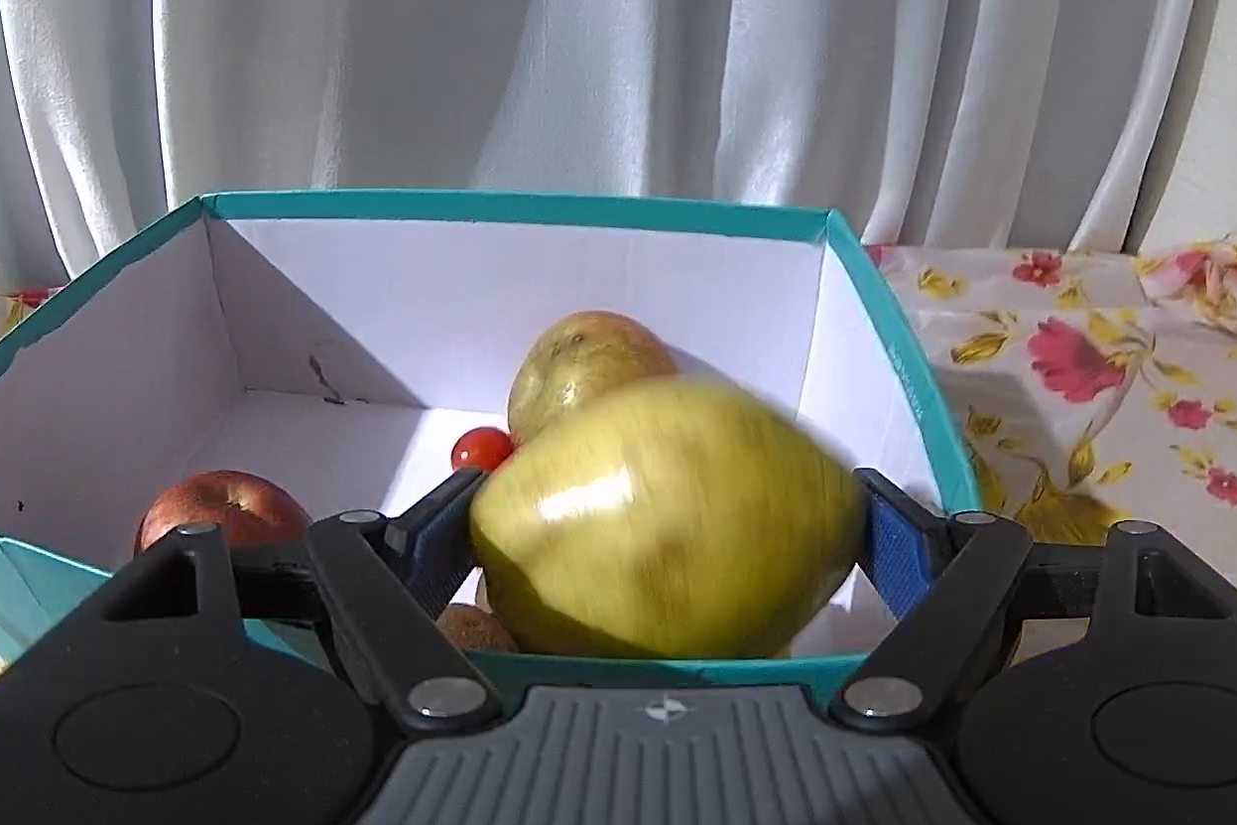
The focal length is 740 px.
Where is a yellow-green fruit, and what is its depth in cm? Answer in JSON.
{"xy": [667, 529], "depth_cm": 10.1}
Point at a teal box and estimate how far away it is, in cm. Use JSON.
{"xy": [915, 370], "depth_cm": 19.1}
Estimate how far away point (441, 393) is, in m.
0.332
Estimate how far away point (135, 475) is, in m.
0.246
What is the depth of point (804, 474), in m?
0.109
